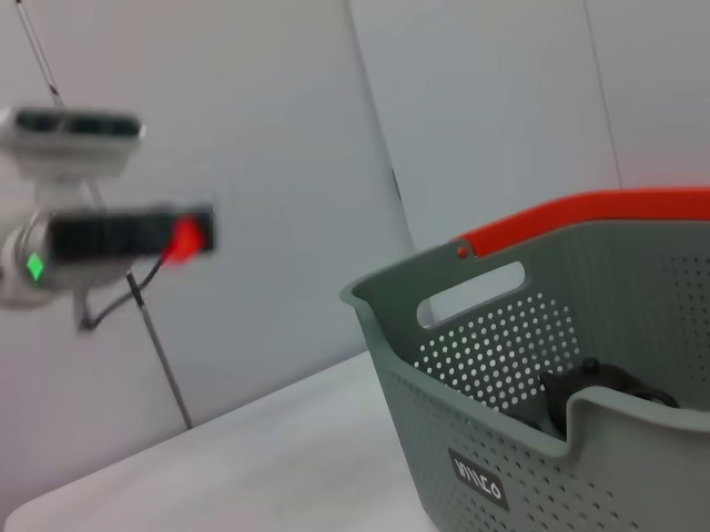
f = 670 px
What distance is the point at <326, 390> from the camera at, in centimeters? 85.9 centimeters or so.
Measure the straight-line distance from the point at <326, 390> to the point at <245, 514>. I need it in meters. My estimate is 0.242 meters.
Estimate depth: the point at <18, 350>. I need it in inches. Roughly 32.0 inches.
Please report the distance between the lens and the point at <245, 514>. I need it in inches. Close to 25.2 inches.
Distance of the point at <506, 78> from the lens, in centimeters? Somewhere near 67.3 centimeters.
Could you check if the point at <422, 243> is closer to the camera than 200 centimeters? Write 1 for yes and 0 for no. 1
